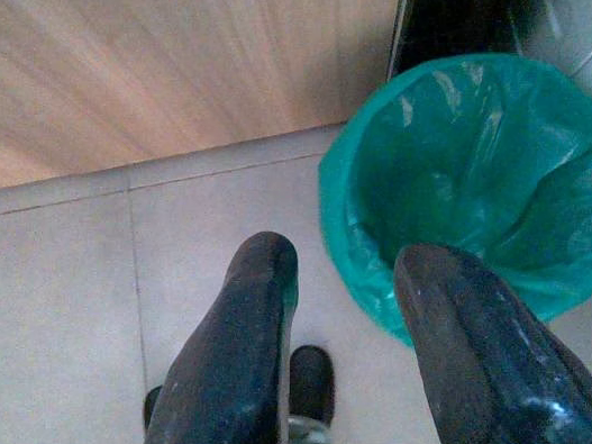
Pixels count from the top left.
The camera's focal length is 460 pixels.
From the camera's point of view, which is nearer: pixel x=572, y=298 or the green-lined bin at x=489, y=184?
pixel x=572, y=298
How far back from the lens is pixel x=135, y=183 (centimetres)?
approximately 70.5 centimetres
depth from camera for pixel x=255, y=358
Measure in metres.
approximately 0.061 metres
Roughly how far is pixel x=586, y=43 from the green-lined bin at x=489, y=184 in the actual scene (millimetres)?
approximately 153 millimetres
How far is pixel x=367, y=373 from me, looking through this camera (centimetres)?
approximately 62.2 centimetres
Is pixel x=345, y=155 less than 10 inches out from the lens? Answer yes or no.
no
